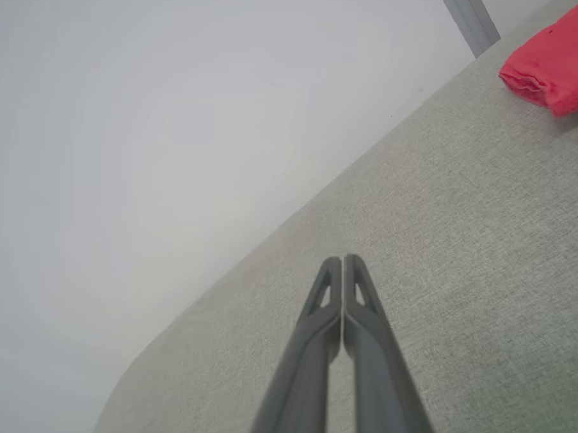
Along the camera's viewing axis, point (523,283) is 15cm out.
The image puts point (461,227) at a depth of 20cm.
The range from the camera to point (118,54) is 47cm.
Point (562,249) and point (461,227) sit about 6cm from each other.
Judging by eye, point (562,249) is 14cm from the camera.
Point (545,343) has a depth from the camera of 13cm.
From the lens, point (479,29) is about 48cm away.
